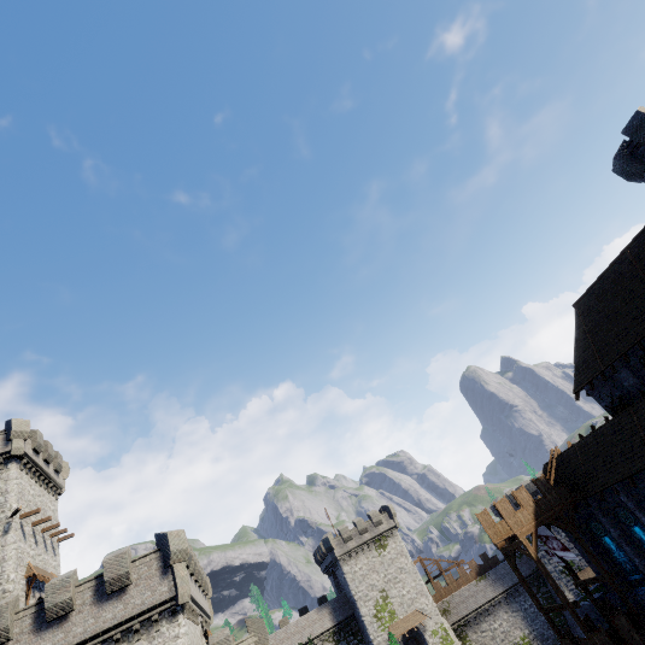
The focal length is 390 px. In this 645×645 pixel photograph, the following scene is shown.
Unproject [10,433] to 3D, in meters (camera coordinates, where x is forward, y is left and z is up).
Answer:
(32.46, 26.29, -9.23)

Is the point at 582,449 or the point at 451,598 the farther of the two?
the point at 451,598

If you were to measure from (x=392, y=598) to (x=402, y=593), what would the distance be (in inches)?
58.4

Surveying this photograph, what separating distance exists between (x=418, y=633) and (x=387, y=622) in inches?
174

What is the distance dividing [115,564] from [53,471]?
20670mm

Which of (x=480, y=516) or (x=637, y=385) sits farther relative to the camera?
(x=480, y=516)

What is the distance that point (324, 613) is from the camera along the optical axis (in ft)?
173

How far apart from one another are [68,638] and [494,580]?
54.2 meters

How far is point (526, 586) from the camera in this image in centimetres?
2772

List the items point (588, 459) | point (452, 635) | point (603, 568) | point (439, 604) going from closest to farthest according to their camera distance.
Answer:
point (603, 568)
point (588, 459)
point (452, 635)
point (439, 604)

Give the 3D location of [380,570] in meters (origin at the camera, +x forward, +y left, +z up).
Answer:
(54.50, -7.86, -33.87)

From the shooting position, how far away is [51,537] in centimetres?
3519

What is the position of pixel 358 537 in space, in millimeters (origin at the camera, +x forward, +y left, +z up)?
(56315, -5074, -30349)

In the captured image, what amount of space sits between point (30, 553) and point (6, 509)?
168 inches

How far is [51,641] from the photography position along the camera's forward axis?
2141 cm

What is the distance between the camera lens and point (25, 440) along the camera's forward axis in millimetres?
33349

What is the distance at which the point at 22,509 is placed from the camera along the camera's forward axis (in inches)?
1233

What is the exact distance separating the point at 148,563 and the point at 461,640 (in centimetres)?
4892

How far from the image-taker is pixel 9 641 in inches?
833

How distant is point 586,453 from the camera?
29.7m

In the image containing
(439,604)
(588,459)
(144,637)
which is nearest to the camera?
(144,637)

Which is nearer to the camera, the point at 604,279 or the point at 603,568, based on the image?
the point at 603,568

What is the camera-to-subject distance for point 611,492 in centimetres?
2772
